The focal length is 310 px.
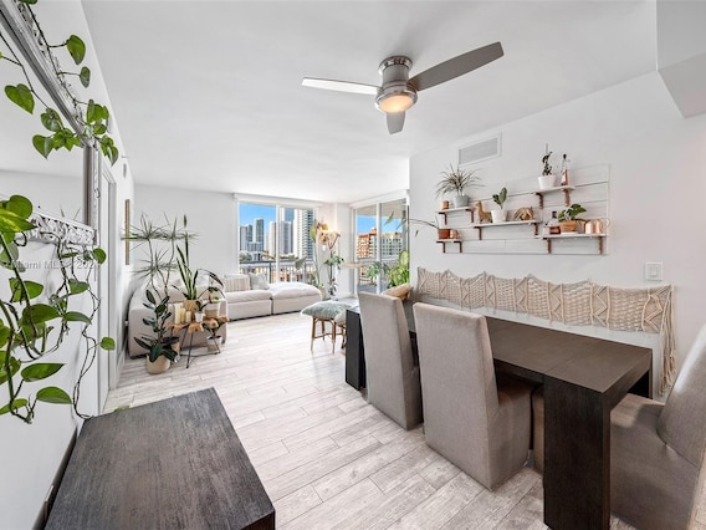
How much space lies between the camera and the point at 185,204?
5868 millimetres

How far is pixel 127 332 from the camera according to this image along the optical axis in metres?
3.74

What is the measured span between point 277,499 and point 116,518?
3.61 ft

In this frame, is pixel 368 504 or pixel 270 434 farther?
pixel 270 434

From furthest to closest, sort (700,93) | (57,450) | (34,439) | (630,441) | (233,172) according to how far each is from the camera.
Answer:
(233,172), (700,93), (630,441), (57,450), (34,439)

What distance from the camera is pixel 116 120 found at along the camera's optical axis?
2.72 meters

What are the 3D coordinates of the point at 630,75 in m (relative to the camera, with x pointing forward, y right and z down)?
(2.24, 1.93, -1.32)

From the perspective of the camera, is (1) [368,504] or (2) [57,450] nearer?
(2) [57,450]

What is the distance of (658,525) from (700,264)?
161 cm

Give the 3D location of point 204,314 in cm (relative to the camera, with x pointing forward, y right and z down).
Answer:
(354, -177, 58)

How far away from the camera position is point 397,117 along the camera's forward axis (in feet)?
7.17

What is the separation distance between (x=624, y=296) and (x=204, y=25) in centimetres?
329

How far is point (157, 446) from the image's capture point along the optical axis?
38.7 inches

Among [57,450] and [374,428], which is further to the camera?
[374,428]

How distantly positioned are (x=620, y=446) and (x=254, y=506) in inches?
68.6

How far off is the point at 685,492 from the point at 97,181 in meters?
3.10

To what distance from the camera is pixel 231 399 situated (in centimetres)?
259

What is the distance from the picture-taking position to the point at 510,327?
95.7 inches

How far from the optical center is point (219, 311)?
3749mm

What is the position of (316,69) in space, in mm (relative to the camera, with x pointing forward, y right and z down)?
(2042, -254, -1313)

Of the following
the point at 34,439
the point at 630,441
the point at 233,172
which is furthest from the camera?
the point at 233,172

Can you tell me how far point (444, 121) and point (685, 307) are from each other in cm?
226

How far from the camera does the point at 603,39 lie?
186 cm
